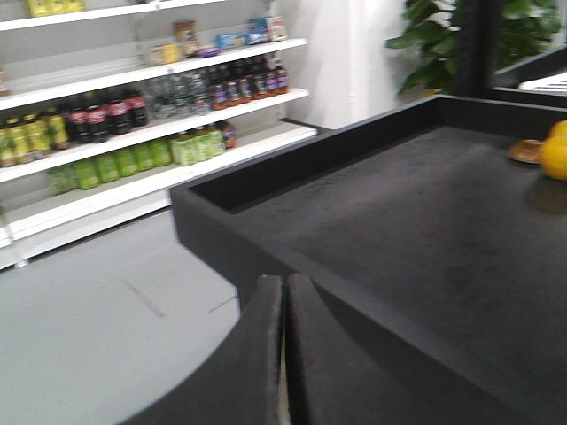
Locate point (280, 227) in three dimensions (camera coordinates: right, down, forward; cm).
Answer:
(-0.1, 4.5, 69.1)

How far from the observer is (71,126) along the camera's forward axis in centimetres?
228.7

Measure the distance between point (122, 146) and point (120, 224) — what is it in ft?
1.374

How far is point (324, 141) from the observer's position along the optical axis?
85.6 cm

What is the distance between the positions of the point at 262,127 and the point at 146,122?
93.0 centimetres

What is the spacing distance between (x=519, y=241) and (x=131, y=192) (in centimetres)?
209.0

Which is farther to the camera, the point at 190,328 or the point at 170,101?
the point at 170,101

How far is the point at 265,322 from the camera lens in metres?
0.090

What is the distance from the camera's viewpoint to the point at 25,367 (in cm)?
148.7

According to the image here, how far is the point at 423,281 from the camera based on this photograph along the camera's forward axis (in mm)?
539

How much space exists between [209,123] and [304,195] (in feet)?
6.584

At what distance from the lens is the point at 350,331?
40.0 centimetres

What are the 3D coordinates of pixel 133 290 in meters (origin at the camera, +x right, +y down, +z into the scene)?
(-0.604, 0.378, 1.810)

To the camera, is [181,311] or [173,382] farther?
[181,311]

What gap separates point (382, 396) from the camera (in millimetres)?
65

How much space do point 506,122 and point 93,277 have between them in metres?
1.717

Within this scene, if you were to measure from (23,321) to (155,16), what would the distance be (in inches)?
70.41

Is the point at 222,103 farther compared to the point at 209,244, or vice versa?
the point at 222,103

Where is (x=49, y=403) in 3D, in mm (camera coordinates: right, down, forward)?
(-695, 616, 1332)

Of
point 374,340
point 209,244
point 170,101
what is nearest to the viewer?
point 374,340

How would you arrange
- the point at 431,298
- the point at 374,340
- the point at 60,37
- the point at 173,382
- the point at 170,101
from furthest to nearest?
the point at 170,101 → the point at 60,37 → the point at 173,382 → the point at 431,298 → the point at 374,340

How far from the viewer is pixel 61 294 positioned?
1847 millimetres

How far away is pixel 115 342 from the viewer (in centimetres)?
154.4
